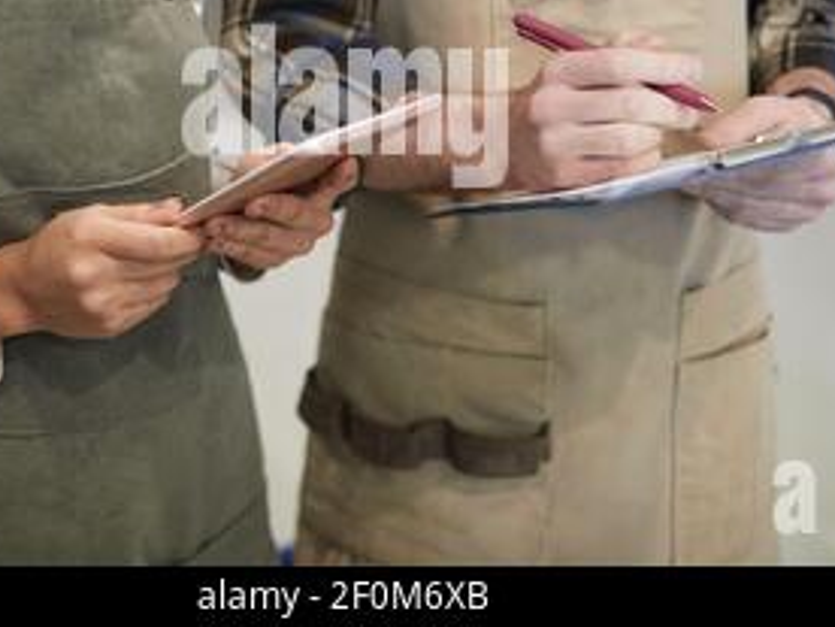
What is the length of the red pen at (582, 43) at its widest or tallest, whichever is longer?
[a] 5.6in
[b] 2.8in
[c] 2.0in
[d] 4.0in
a

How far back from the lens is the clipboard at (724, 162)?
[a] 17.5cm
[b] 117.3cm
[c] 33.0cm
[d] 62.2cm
b

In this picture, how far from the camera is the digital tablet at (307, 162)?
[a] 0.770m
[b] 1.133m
b

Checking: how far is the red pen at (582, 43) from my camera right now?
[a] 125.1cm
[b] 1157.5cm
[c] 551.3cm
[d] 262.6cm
a

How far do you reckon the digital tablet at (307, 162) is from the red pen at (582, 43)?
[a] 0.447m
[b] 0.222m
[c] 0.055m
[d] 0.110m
b

